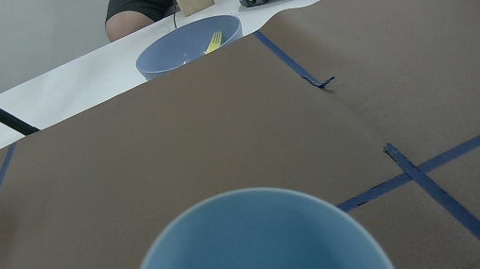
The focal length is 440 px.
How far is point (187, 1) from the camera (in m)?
1.197
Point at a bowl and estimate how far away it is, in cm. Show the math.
Location: (186, 42)
Endpoints: (137, 66), (238, 19)
Size in pixels = sqrt((238 - 137)^2 + (66 - 19)^2) = 111 px
Actual size ≈ 19.3 cm
Depth = focal length * actual size / size in pixels = 440 * 19.3 / 111 = 76.5 cm
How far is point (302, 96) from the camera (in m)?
0.467
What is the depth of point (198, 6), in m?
1.207
